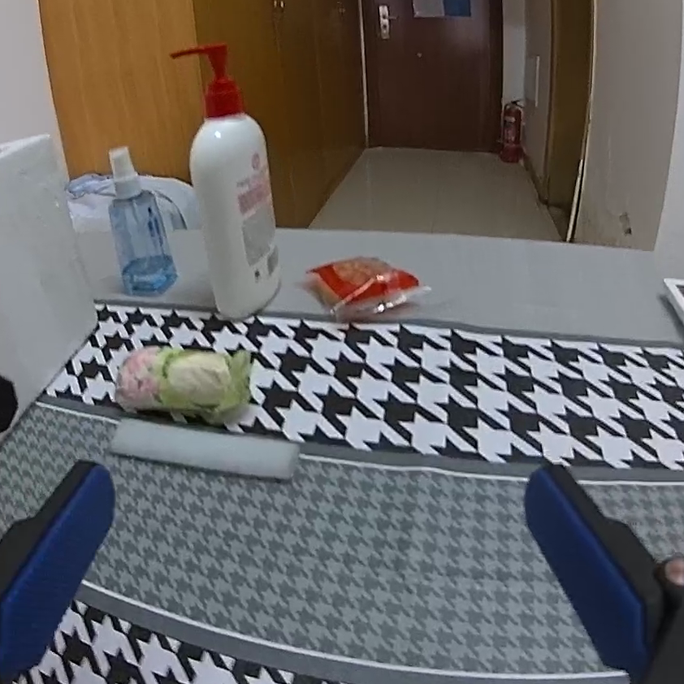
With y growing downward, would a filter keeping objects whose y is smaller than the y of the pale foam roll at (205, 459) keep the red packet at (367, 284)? yes
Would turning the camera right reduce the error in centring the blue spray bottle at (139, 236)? no
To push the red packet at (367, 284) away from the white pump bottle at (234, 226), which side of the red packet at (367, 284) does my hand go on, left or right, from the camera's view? left
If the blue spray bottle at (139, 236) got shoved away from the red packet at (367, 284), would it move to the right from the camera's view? no
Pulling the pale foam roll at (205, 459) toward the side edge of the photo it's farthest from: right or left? right
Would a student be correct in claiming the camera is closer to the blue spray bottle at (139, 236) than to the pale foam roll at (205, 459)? no
